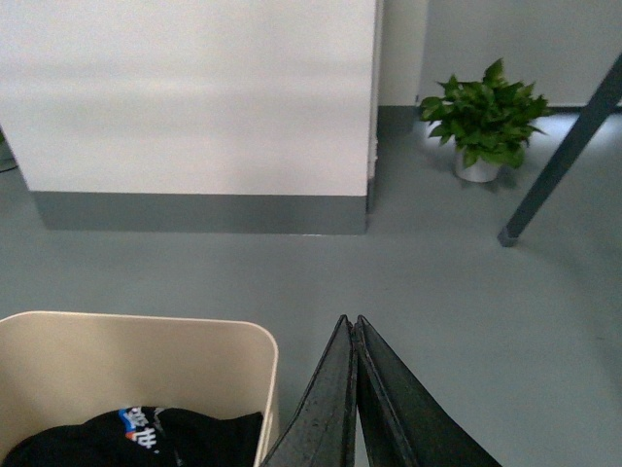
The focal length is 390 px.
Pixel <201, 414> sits 0.539 metres from the camera.
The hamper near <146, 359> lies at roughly 0.501 metres from the camera.
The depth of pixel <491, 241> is 0.990 metres.
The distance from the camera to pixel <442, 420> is 0.065 metres.
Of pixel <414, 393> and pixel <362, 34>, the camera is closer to pixel <414, 393>.
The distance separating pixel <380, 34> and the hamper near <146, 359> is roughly 0.734 metres.
